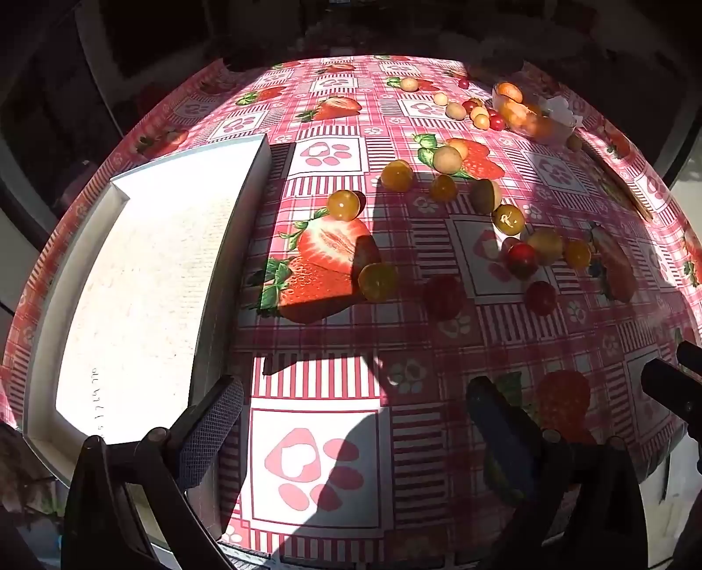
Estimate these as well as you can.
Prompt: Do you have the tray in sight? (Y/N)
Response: Y.

